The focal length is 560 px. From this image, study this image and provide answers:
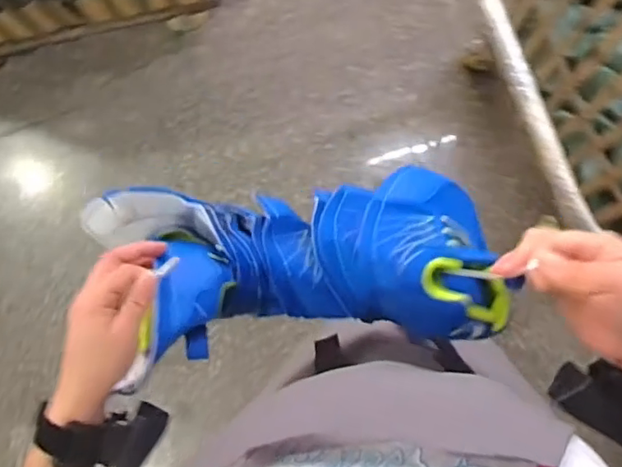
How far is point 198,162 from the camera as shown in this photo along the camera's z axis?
148.8 cm

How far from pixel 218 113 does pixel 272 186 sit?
0.774ft

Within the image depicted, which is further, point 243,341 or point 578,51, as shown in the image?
point 243,341

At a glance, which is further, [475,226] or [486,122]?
[486,122]

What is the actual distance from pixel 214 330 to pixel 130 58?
31.10 inches

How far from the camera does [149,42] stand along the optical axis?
1545 millimetres

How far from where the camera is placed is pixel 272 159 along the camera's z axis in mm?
1489

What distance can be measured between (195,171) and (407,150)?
563 millimetres

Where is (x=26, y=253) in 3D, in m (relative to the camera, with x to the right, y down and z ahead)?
(-0.756, 0.054, 1.506)

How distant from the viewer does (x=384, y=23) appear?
1.505m

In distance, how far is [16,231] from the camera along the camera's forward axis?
152.5cm

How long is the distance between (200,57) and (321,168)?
1.509 feet

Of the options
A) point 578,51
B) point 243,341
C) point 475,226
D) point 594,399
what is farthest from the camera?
point 243,341

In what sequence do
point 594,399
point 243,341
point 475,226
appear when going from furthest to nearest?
1. point 243,341
2. point 475,226
3. point 594,399

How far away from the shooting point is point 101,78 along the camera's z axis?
1577 mm

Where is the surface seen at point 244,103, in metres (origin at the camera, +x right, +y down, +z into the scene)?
(-0.175, -0.343, 1.479)

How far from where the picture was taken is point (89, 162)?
156.2 cm

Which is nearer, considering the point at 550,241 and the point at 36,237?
the point at 550,241

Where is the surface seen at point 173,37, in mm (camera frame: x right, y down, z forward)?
(-365, -522, 1499)

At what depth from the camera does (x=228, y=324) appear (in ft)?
4.664

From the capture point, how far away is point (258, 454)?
305 mm

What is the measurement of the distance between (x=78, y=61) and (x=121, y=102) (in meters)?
0.168

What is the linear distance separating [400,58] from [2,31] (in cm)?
98.3
